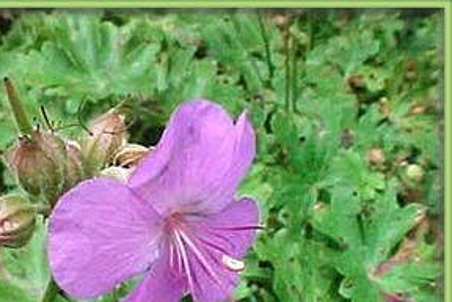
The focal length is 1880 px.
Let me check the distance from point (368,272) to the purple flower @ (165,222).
about 9.1 centimetres
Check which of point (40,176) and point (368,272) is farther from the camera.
point (368,272)
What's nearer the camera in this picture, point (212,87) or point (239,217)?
point (239,217)
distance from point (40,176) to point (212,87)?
about 11.1 centimetres
